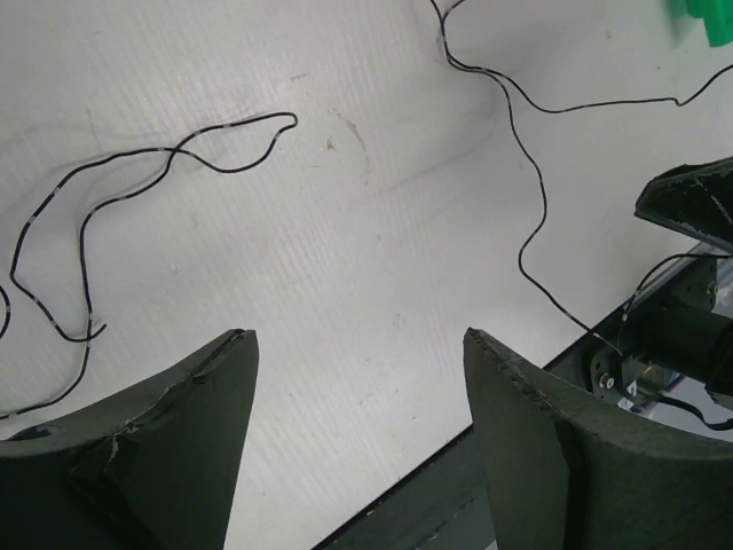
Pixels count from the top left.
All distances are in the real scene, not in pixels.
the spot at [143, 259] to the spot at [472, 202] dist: 190 millimeters
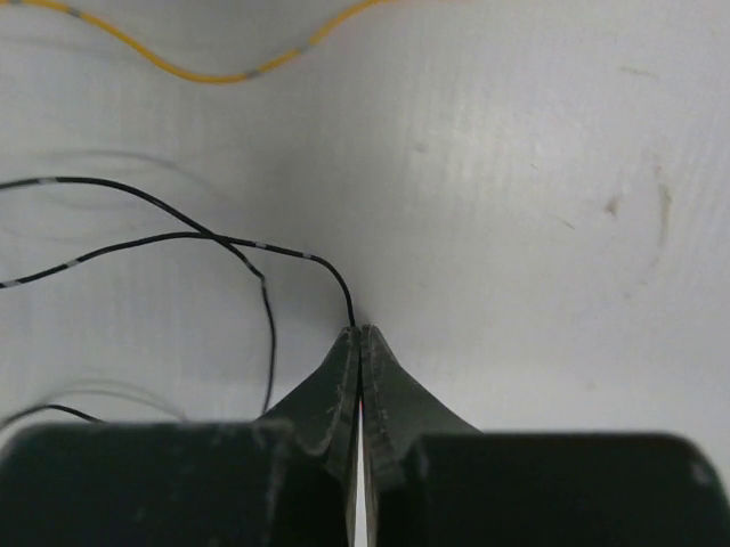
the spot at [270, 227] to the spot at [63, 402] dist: 87 millimeters
